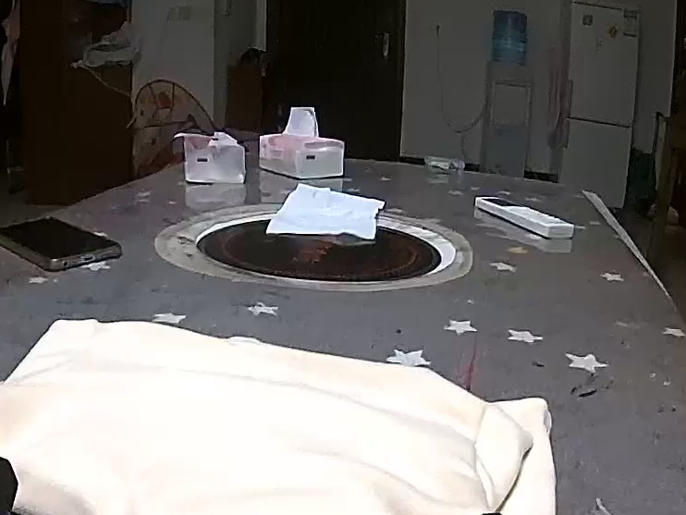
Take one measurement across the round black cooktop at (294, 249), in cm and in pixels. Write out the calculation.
Actual span ≈ 23.5 cm
Edge pixels: (198, 243), (440, 259)
Span in the image = √((440 - 198)² + (259 - 243)²) = 243 px
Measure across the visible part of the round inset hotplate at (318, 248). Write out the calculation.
Actual span ≈ 31.0 cm
Edge pixels: (158, 235), (472, 261)
Span in the image = √((472 - 158)² + (261 - 235)²) = 315 px
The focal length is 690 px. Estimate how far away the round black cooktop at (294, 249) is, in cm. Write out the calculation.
Distance from the camera = focal length · actual span / span in the image = 690 · 23.5 / 243 = 66.7 cm
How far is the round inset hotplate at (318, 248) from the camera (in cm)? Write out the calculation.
Distance from the camera = focal length · actual span / span in the image = 690 · 31.0 / 315 = 67.9 cm
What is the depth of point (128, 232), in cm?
69.3
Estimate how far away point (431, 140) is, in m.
4.711
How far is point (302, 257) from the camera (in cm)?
62.7
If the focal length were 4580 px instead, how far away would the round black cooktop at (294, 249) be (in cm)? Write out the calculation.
Distance from the camera = focal length · actual span / span in the image = 4580 · 23.5 / 243 = 442.9 cm
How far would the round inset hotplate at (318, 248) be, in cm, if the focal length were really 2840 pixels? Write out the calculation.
Distance from the camera = focal length · actual span / span in the image = 2840 · 31.0 / 315 = 279.5 cm
